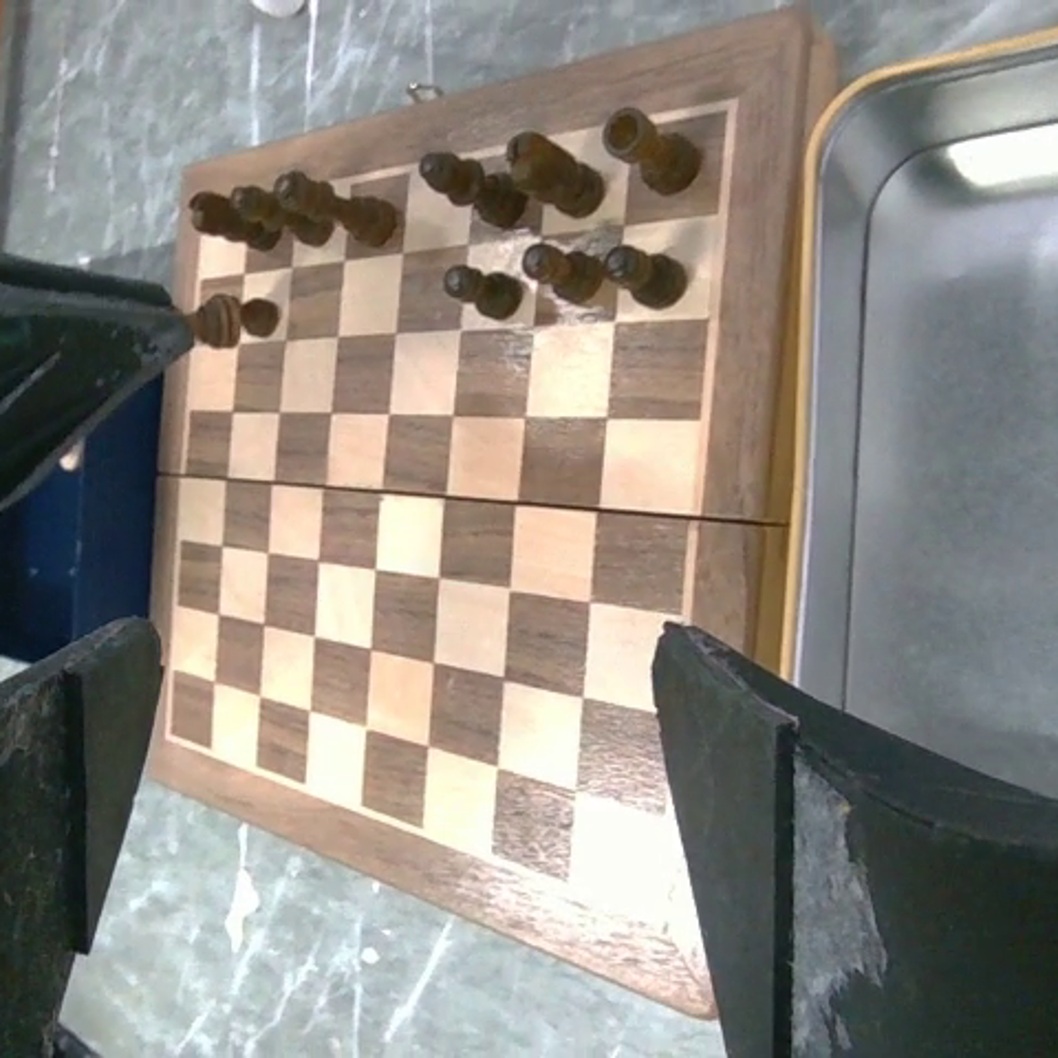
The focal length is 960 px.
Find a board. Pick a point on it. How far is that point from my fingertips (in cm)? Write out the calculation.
Where the fingertips would meet: pixel (405, 645), depth ≈ 14.9 cm
Board: pixel (468, 497), depth ≈ 33.1 cm
Forward = object depth - fingertip depth = 33.1 - 14.9 = 18.2 cm
Right of the fingertips ≈ 1.5 cm
Down from the fingertips ≈ -2.8 cm
Straight-line distance = √(forward² + right² + down²) = √(18.2² + 1.5² + (-2.8)²) = 18.5 cm
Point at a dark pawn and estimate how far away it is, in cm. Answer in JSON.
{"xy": [649, 274], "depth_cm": 27.0}
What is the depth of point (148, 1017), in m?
0.488
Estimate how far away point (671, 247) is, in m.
0.284
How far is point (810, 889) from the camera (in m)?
0.088
